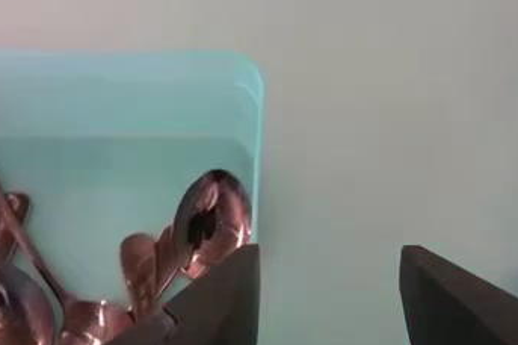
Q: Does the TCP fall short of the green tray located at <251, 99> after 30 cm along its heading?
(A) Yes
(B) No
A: (B)
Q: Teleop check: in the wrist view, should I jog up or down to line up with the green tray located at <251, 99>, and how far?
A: 1.1 cm up
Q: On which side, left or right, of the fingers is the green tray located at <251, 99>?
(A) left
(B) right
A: (A)
